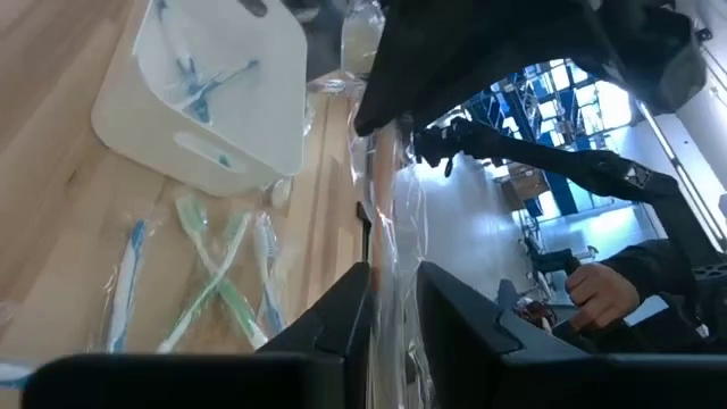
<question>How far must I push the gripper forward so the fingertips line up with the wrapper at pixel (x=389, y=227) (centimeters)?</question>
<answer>1.1 cm</answer>
